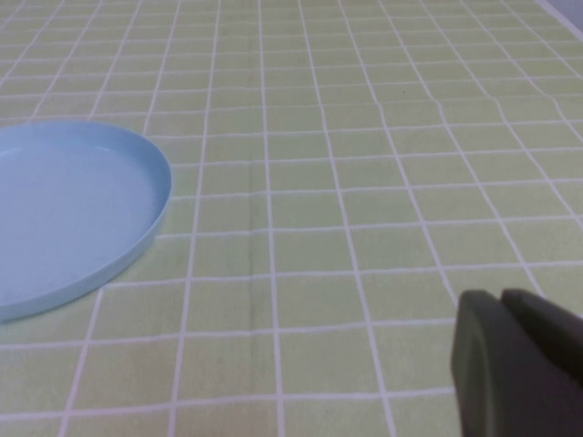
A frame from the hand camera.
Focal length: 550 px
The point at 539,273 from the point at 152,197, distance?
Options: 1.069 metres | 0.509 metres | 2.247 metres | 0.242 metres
0.242 metres
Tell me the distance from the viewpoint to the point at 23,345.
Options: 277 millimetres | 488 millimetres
277 millimetres
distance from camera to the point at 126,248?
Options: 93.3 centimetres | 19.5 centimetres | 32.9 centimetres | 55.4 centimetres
32.9 centimetres
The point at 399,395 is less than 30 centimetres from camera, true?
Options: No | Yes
Yes
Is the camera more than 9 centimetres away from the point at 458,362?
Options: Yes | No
Yes
